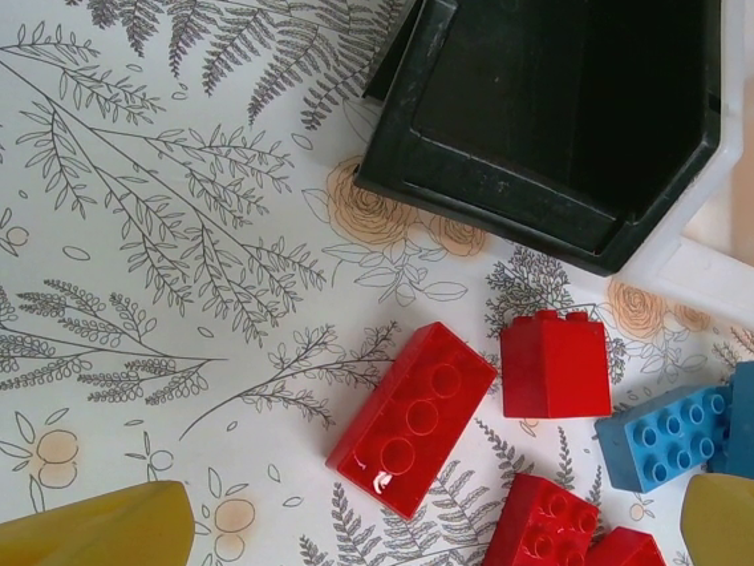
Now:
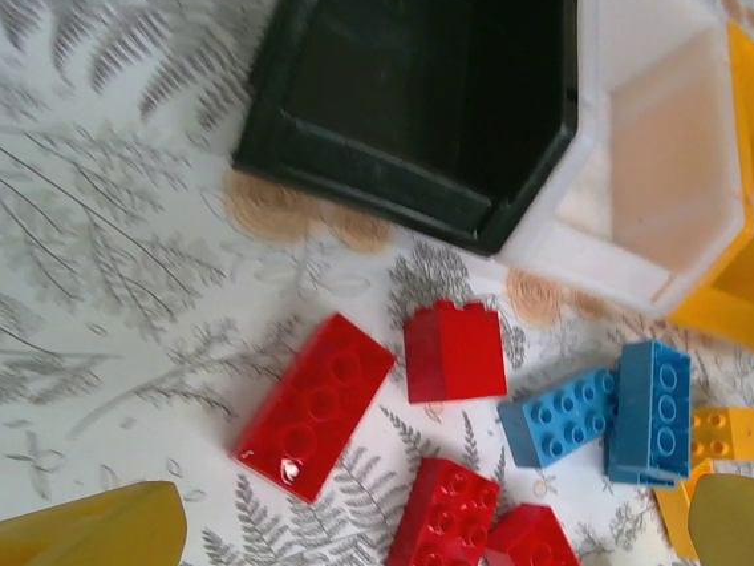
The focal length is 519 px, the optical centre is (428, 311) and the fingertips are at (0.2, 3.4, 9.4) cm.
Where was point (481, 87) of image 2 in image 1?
[601, 91]
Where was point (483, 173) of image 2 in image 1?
[605, 185]
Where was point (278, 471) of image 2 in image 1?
[374, 483]
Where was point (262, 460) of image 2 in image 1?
[359, 471]
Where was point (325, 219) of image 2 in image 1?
[425, 223]
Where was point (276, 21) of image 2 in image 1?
[405, 31]
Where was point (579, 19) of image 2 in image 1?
[723, 20]
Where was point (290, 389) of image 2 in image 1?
[391, 401]
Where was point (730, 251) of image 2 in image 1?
out of view
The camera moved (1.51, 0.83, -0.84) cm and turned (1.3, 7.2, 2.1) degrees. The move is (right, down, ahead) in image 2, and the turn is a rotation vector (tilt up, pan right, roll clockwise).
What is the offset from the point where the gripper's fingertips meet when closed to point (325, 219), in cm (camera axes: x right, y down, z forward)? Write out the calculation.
Same point in image 1: (425, 223)
Lens distortion: small
Without the rotation = (425, 223) rotated by (-1.3, -7.2, -2.1) degrees = (356, 236)
Parallax in x = 356 - 325 = 31 px
Pixels from centre = 356 - 428 = -72 px
Depth = (focal length * move right - pixels from centre * move ahead) / parallax = (519 * 1.51 - (-72) * (-0.84)) / 31 = (783.69 - 60.48) / 31 = 723.21 / 31 = 23.3 cm
Right of the camera = (x - centre x) * depth / focal length = (325 - 428) * 23.3 / 519 = -4.6 cm
Down from the camera = (y - centre y) * depth / focal length = (219 - 311) * 23.3 / 519 = -4.1 cm
Offset = (right, down, depth) - fingertips = (-4.6, -4.1, 23.3) - (0.2, 3.4, 9.4) = (-4.8, -7.5, 13.9) cm
Between the fingers? no
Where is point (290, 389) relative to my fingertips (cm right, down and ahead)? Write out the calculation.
Same point in image 1: (391, 401)
Lens distortion: small
Without the rotation = (391, 401) rotated by (-1.3, -7.2, -2.1) degrees = (328, 417)
Parallax in x = 328 - 290 = 38 px
Pixels from centre = 328 - 428 = -100 px
Depth = (focal length * move right - pixels from centre * move ahead) / parallax = (519 * 1.51 - (-100) * (-0.84)) / 38 = (783.69 - 84) / 38 = 699.69 / 38 = 18.4 cm
Right of the camera = (x - centre x) * depth / focal length = (290 - 428) * 18.4 / 519 = -4.9 cm
Down from the camera = (y - centre y) * depth / focal length = (389 - 311) * 18.4 / 519 = 2.8 cm
Offset = (right, down, depth) - fingertips = (-4.9, 2.8, 18.4) - (0.2, 3.4, 9.4) = (-5.1, -0.6, 9.0) cm
Between the fingers? no
